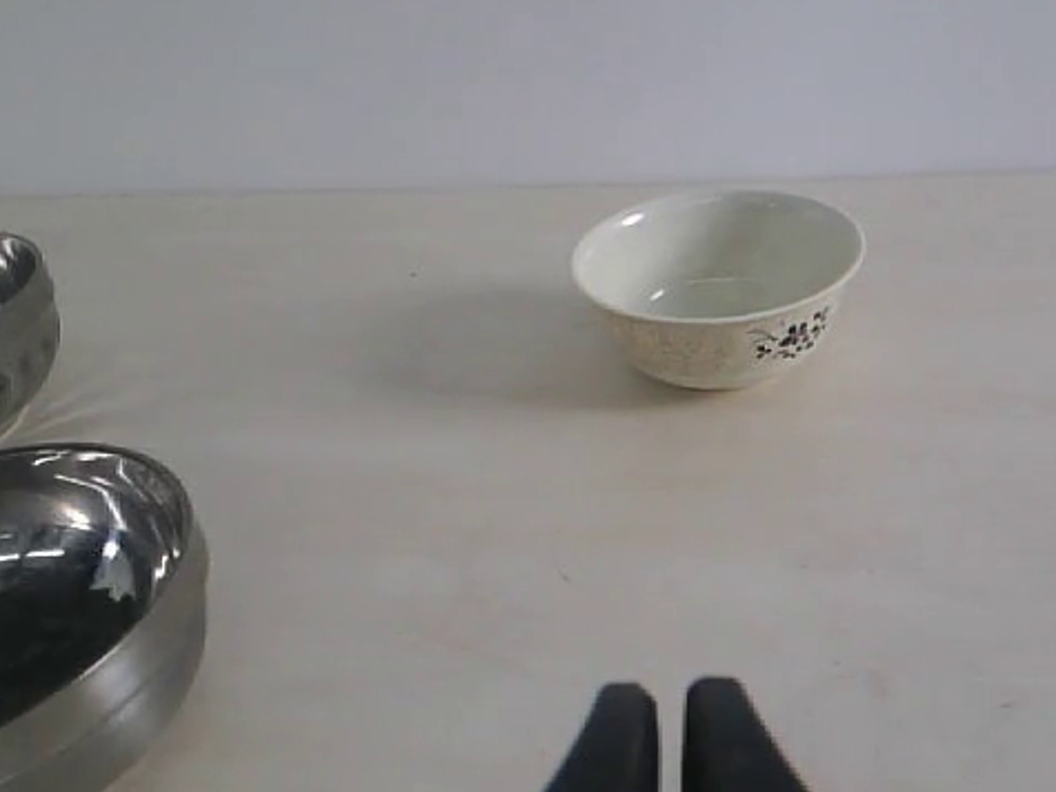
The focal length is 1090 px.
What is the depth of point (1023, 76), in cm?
61.1
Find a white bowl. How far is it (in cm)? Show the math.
Position in the image: (716, 288)
Endpoints: (583, 290), (843, 290)
Size in pixels = 843 - 583 = 260 px
Real size ≈ 11.4 cm
Distance from the camera = focal length × real size / size in pixels = 1090 × 11.4 / 260 = 47.8 cm
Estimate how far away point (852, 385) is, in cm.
47.9
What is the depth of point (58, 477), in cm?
35.5
